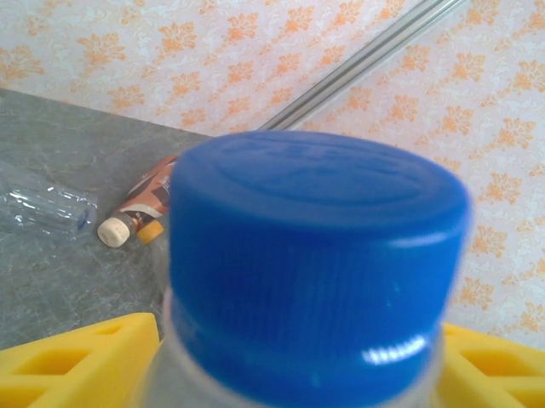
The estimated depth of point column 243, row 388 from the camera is 0.08 metres.
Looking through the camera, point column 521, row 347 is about 0.07 metres away.
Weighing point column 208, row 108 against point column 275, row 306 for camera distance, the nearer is point column 275, row 306.
